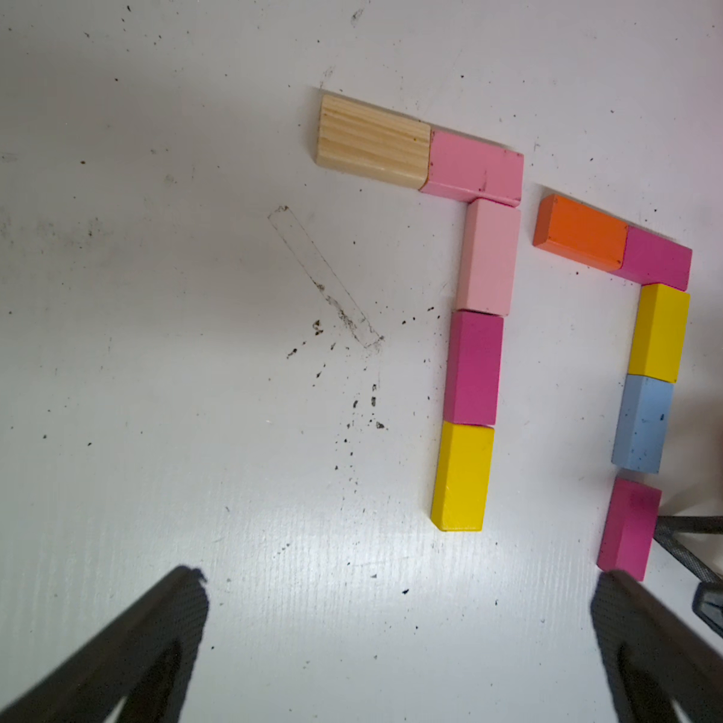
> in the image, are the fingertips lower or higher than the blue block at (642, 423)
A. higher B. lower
B
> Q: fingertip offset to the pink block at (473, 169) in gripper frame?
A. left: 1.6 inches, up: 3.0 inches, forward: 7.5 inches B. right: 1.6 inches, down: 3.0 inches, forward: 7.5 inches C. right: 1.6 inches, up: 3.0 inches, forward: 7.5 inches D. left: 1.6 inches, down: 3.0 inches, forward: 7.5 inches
C
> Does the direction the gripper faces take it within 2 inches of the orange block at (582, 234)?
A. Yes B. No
B
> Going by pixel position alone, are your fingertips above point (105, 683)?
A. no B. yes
B
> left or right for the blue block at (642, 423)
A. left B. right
B
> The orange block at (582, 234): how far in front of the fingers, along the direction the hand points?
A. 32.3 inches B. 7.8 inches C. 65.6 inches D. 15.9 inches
B
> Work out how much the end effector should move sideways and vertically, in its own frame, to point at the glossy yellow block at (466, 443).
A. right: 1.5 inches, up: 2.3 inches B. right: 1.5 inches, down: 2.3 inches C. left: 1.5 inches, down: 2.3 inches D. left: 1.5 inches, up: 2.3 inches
B
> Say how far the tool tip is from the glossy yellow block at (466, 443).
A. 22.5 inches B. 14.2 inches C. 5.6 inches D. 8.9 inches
C
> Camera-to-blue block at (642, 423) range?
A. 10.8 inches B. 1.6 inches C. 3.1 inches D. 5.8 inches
A
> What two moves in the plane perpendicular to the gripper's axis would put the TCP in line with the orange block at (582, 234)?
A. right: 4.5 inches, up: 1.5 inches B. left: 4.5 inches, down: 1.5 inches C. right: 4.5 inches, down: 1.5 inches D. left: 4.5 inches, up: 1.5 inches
A
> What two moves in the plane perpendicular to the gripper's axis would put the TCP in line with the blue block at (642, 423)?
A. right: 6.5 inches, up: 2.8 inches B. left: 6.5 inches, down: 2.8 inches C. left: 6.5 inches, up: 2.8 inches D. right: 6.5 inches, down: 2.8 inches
D
